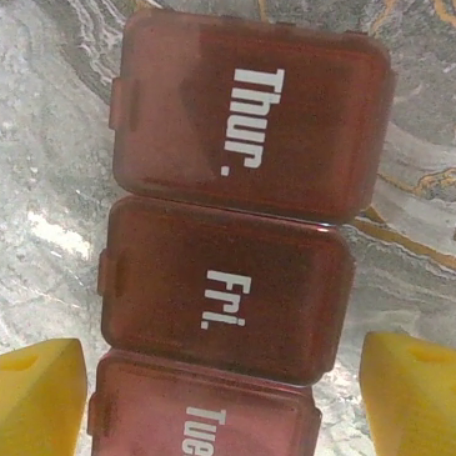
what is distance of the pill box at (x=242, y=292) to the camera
7.8 centimetres

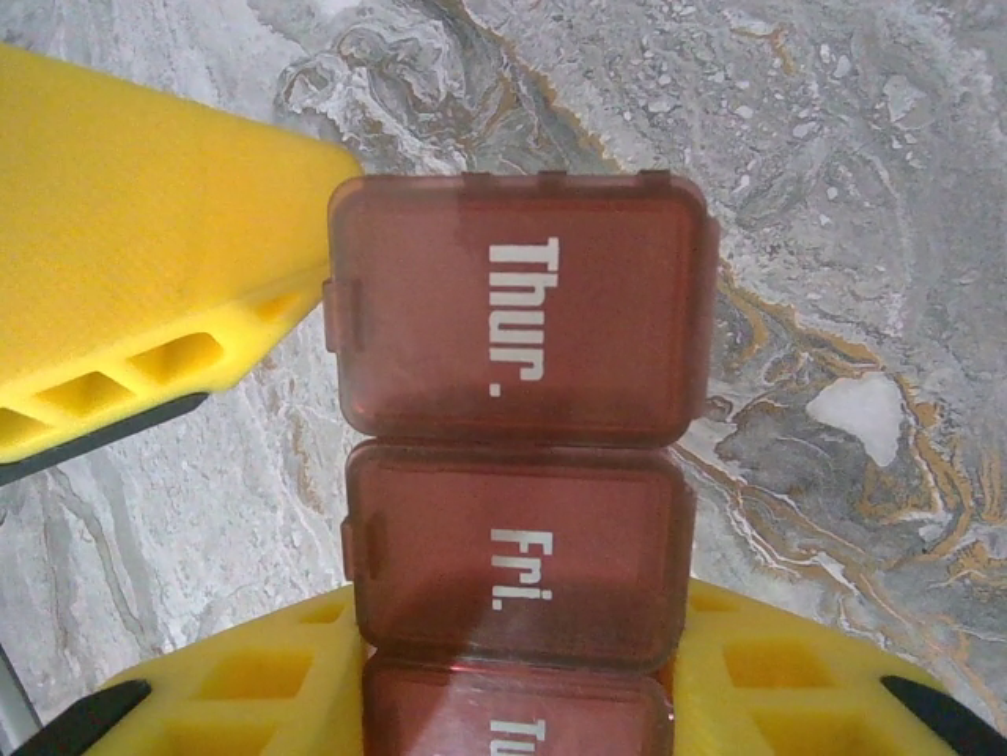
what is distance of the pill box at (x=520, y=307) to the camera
6.3 centimetres

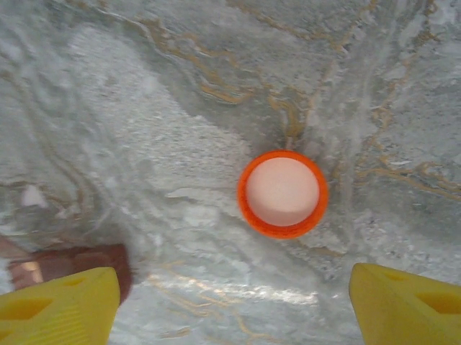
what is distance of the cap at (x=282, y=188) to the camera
17.2 centimetres

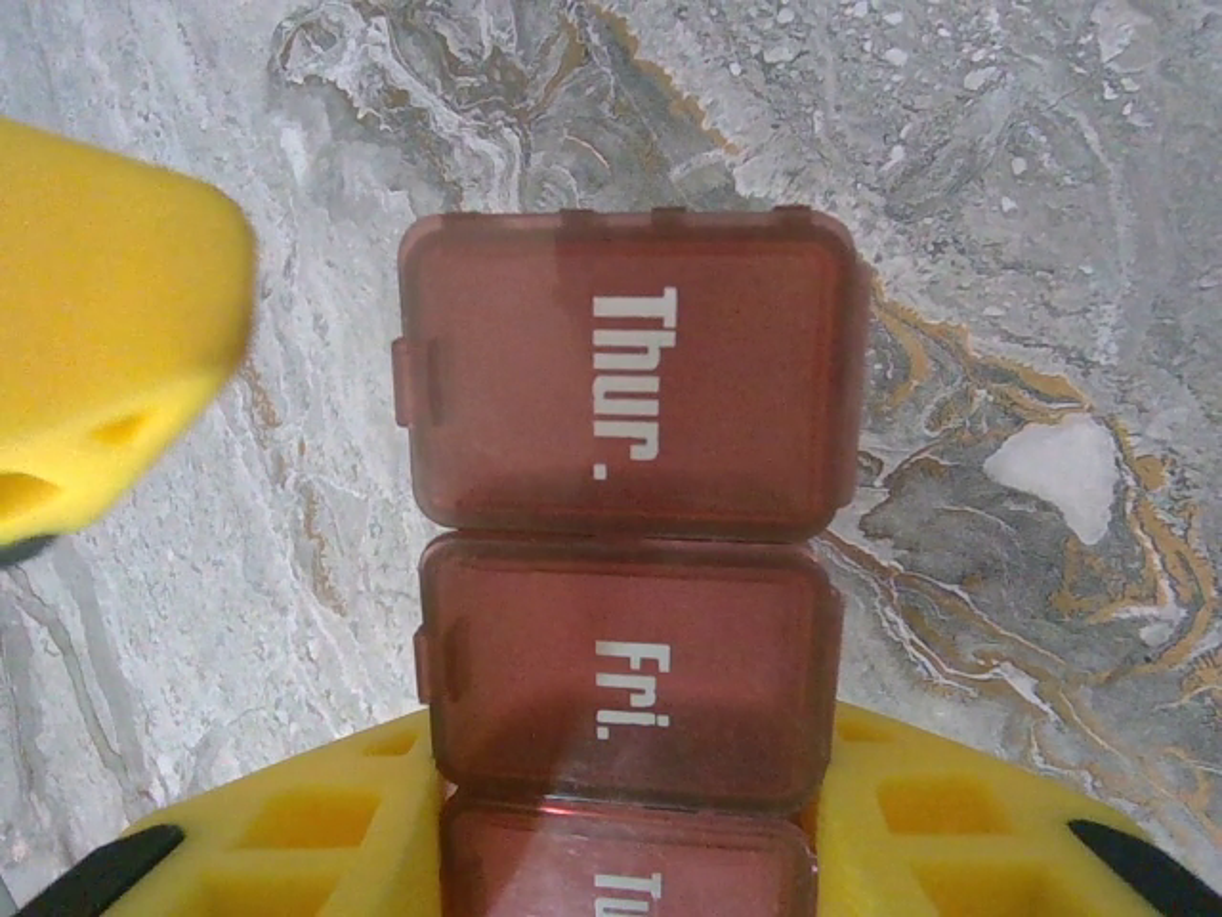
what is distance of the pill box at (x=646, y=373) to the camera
6.3 centimetres

